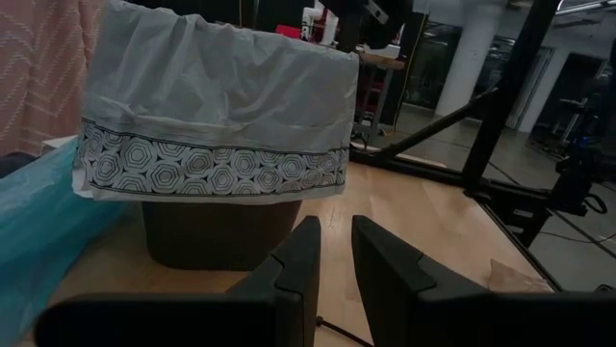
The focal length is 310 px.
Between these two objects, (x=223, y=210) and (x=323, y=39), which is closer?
(x=223, y=210)

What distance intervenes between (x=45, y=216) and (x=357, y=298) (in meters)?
0.30

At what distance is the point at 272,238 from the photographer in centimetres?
33.5

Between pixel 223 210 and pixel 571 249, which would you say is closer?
pixel 223 210

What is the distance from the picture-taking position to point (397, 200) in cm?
61.7

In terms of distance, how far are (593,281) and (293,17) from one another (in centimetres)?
347.0

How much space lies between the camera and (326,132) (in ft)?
0.88

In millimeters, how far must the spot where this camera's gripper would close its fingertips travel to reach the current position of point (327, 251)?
318

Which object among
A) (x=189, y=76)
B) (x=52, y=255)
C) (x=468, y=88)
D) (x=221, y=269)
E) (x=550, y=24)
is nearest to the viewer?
(x=189, y=76)

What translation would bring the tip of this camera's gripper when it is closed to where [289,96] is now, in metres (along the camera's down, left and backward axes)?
(-0.080, 0.026, -0.129)

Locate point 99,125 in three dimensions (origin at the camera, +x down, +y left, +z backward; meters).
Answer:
(-0.034, 0.143, -0.210)

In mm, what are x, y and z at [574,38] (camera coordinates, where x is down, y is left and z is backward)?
(-2062, -3938, -4603)

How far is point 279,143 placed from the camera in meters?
0.25

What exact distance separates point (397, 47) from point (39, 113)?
2.64 meters

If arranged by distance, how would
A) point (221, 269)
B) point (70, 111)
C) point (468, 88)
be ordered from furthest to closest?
1. point (468, 88)
2. point (70, 111)
3. point (221, 269)

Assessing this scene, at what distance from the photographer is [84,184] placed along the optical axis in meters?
0.21

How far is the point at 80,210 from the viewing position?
0.898 ft

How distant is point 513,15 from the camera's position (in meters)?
4.65

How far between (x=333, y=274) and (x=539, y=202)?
66.8 cm

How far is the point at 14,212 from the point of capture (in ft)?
0.74

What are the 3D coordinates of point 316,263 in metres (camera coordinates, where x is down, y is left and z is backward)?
(0.022, -0.002, -0.079)

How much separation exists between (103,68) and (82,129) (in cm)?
4.4

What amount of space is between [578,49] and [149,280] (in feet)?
20.67

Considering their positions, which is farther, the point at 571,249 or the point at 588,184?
the point at 571,249

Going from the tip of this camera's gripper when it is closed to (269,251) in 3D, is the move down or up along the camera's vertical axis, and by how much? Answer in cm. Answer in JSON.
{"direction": "down", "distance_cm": 6.3}

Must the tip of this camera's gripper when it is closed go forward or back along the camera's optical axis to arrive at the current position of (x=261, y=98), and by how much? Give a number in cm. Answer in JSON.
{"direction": "forward", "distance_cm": 12.3}

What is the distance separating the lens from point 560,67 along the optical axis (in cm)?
470.2
